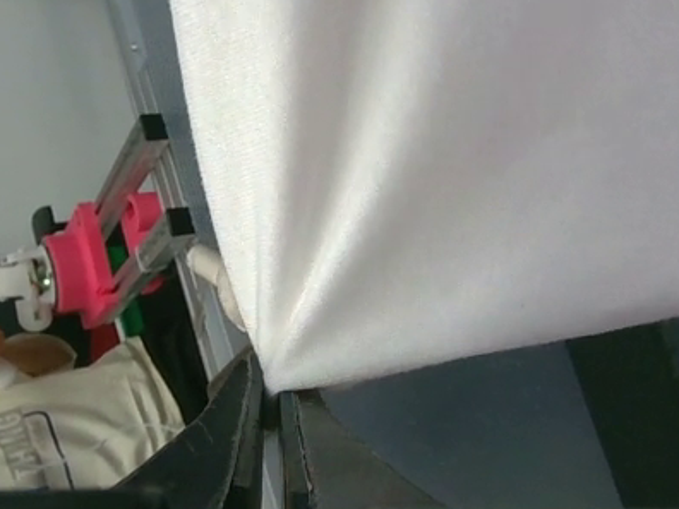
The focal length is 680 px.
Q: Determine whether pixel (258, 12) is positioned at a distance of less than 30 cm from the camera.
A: yes
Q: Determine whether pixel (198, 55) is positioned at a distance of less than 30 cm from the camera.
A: yes
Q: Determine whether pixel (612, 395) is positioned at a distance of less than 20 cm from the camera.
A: no
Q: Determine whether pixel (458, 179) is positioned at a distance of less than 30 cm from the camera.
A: yes
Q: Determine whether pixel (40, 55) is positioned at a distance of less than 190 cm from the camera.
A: no
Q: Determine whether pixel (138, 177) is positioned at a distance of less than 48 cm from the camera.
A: no
